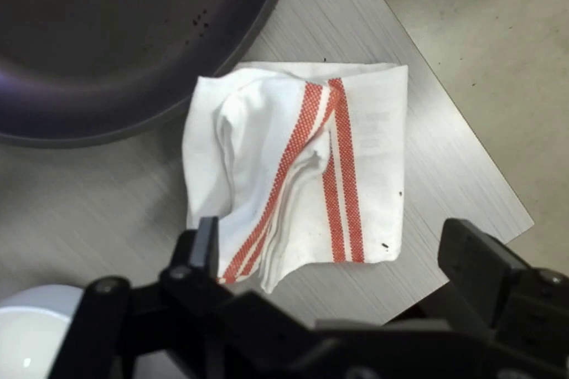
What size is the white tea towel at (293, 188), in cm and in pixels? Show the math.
Actual size ≈ 16.2 cm
Edge pixels: (293, 270), (295, 63)
Size in the image = √((295 - 293)² + (270 - 63)²) = 207 px
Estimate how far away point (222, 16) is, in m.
0.278
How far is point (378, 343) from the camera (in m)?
0.092
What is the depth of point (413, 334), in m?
0.096
